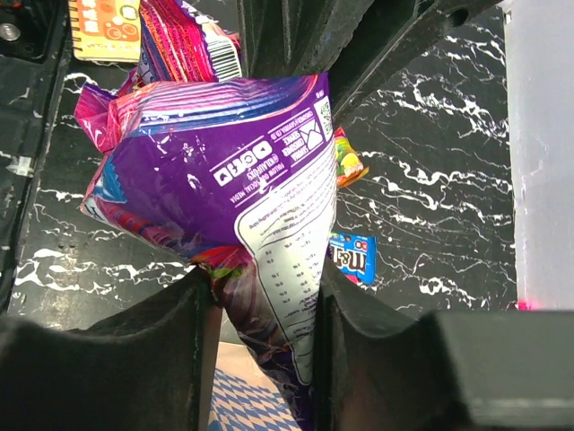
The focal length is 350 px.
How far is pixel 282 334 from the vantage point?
10.3 cm

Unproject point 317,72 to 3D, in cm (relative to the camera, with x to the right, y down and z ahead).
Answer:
(1.0, -4.8, 11.4)

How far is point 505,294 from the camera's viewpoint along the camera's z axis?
573mm

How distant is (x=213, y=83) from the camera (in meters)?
0.09

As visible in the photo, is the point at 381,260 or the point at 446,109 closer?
the point at 381,260

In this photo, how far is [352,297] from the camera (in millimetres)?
93

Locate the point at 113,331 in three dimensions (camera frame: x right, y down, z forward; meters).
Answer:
(-0.032, 0.021, 0.065)

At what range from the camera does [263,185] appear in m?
0.09

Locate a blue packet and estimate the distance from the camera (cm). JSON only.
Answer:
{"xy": [352, 256], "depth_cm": 46.6}

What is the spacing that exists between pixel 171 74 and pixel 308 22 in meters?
0.05

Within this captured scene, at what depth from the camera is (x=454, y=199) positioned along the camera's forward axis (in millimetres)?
570

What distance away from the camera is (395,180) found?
53.6 cm

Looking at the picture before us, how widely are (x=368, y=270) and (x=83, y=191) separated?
359 millimetres

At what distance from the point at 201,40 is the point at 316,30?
4.0 centimetres

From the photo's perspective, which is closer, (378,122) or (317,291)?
(317,291)

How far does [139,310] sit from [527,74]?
80.1 centimetres

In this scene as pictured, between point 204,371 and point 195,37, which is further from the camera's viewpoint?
point 195,37

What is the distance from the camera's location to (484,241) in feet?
1.89
